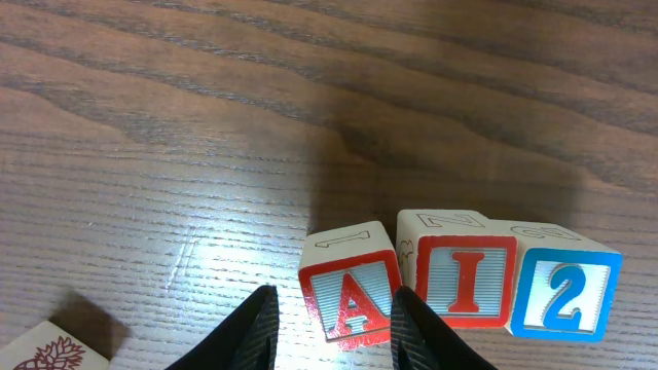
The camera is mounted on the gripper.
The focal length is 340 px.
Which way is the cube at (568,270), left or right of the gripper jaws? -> It's right for the cube at (568,270).
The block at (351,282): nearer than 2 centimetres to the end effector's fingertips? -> Yes
